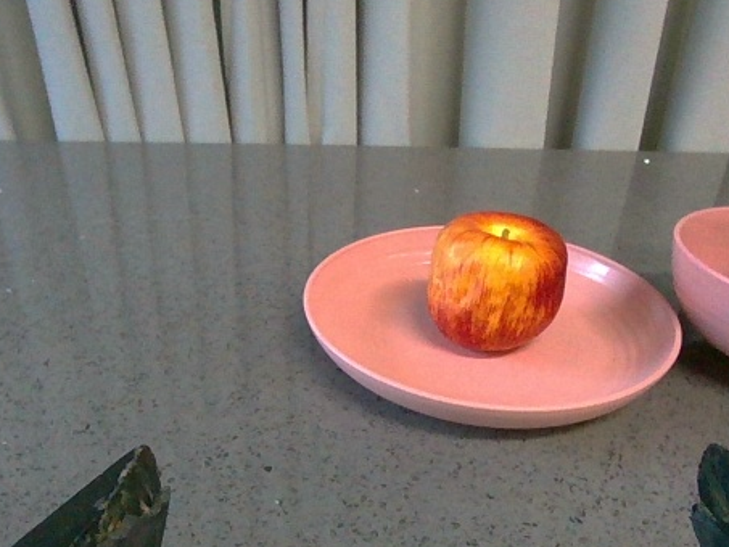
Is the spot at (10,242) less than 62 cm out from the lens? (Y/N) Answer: Y
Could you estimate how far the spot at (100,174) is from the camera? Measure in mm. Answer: about 622 mm
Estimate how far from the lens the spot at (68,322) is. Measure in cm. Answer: about 36.7 cm
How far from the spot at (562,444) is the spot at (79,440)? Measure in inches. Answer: about 8.3 in
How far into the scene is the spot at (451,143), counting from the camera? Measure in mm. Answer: about 757 mm
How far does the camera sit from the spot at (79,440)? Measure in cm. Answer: about 27.3 cm
